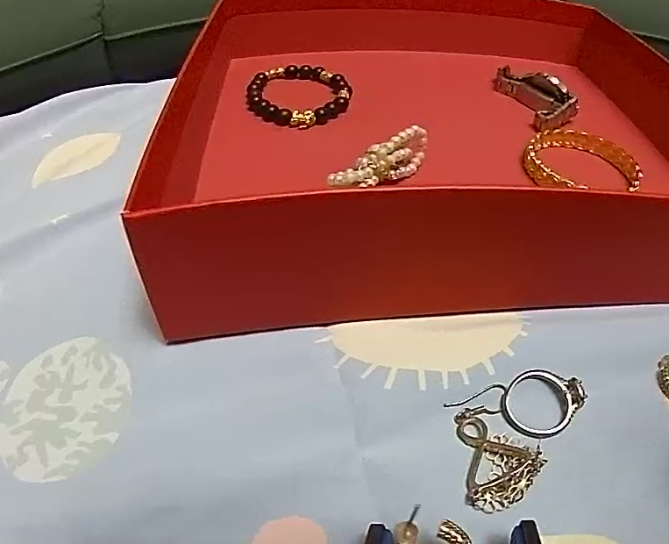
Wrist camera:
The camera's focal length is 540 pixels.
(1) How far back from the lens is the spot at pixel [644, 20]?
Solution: ~76 centimetres
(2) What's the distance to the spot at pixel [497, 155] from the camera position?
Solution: ~24 centimetres
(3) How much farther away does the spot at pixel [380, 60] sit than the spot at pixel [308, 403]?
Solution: ~18 centimetres
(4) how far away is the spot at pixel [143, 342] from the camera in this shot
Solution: ~17 centimetres
